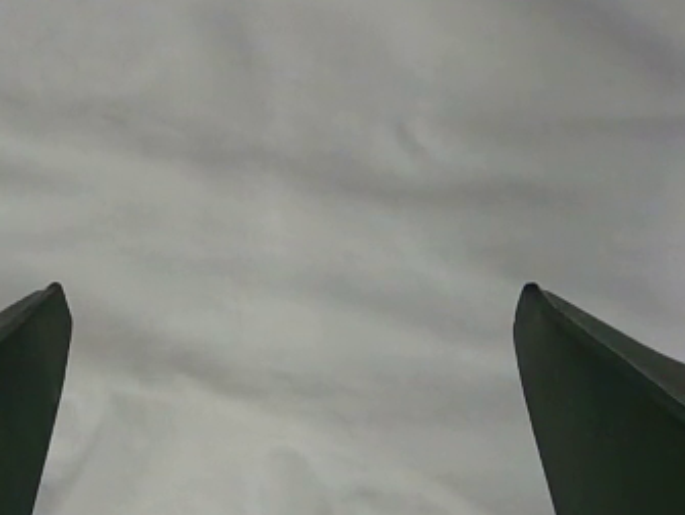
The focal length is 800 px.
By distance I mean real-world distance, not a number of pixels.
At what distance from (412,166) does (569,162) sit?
48 mm

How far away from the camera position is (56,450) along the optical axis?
321mm

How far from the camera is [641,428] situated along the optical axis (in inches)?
3.93

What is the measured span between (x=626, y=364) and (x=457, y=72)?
0.509ft

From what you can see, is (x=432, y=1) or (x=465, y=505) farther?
(x=465, y=505)

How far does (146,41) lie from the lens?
0.272 metres

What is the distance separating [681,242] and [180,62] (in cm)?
17.0

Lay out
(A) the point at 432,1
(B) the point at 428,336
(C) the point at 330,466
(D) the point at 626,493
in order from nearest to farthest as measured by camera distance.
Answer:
1. (D) the point at 626,493
2. (A) the point at 432,1
3. (B) the point at 428,336
4. (C) the point at 330,466

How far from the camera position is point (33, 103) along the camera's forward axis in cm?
29.0

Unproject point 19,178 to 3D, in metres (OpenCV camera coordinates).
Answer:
(-0.124, -0.030, 0.298)

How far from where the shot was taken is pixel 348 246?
0.268 m

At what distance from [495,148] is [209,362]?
0.128 metres

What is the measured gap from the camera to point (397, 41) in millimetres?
248

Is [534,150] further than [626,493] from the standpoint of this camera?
Yes

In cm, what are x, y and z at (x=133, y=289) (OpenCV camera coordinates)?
(-7.7, 1.2, 29.5)

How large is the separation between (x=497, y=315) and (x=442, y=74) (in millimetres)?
78

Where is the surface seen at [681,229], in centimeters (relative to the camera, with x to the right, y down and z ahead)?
(9.9, -0.8, 23.8)

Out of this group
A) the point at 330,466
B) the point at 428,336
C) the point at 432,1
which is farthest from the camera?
the point at 330,466

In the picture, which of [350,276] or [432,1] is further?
[350,276]

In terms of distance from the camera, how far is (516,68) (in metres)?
0.241

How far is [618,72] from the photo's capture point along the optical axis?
233 mm

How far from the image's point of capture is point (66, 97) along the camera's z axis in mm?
285
